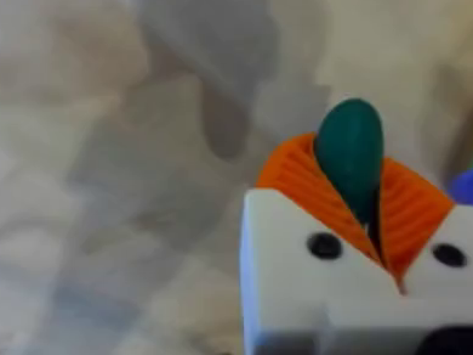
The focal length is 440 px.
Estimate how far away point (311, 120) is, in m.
0.267
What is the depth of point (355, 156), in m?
0.148
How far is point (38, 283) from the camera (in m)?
0.255
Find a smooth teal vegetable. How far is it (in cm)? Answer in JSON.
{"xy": [352, 155], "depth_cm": 14.8}
